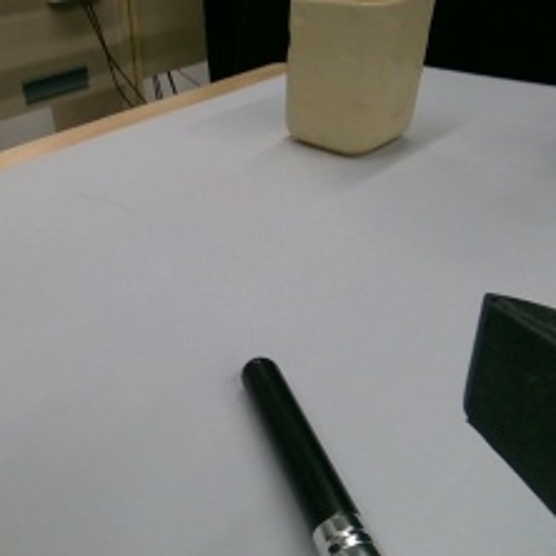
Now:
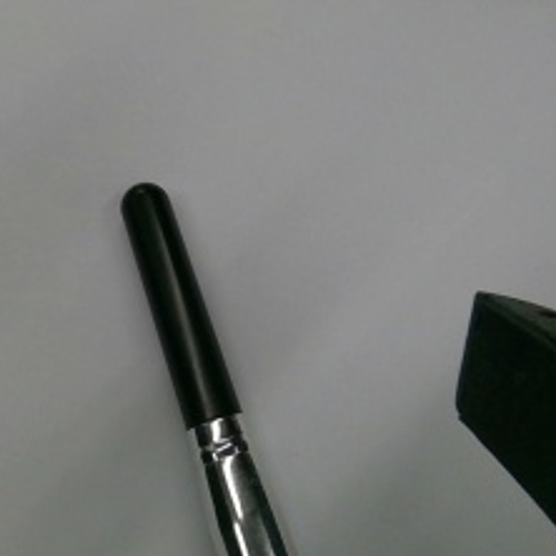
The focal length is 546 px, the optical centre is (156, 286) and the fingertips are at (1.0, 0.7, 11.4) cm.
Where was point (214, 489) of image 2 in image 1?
out of view
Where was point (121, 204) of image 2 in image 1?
[241, 373]
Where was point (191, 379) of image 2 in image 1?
[311, 485]
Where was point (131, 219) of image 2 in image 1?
[250, 381]
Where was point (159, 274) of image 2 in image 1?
[276, 413]
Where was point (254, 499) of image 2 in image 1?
out of view
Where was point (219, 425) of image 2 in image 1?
[341, 522]
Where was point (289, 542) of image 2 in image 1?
out of view
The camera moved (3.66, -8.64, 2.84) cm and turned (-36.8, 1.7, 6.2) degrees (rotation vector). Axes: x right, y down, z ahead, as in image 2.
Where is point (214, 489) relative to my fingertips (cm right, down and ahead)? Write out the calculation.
Match in image 1: out of view, so can't triangulate
Estimated depth ~ 14.5 cm
Right of the camera = (x - centre x) * depth / focal length = (214 - 156) * 14.5 / 546 = 1.5 cm
Down from the camera = (y - centre y) * depth / focal length = (489 - 286) * 14.5 / 546 = 5.4 cm
From the fingertips = (right, down, depth) - fingertips = (1.5, 5.4, 14.5) - (1.0, 0.7, 11.4) = (0.5, 4.7, 3.1) cm
Is that point where the fingertips would close? no
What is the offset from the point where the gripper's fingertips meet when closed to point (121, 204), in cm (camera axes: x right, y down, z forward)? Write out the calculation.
Match in image 1: (241, 373)
Lens distortion: small
Corrected for the turn = (241, 373) rotated by (36.8, -1.7, -6.2) degrees = (222, -11)
Parallax in y = -11 - 204 = -215 px
Pixels from centre = -11 - 286 = -297 px
Depth = (focal length * move down - pixels from centre * move ahead) / parallax = (546 * (-8.64) - (-297) * 2.84) / (-215) = (-4717.44 - (-843.48)) / (-215) = -3873.96 / (-215) = 18.0 cm
Right of the camera = (x - centre x) * depth / focal length = (121 - 156) * 18.0 / 546 = -1.2 cm
Down from the camera = (y - centre y) * depth / focal length = (204 - 286) * 18.0 / 546 = -2.7 cm
From the fingertips = (right, down, depth) - fingertips = (-1.2, -2.7, 18.0) - (1.0, 0.7, 11.4) = (-2.2, -3.4, 6.6) cm
Is that point where the fingertips would close? no
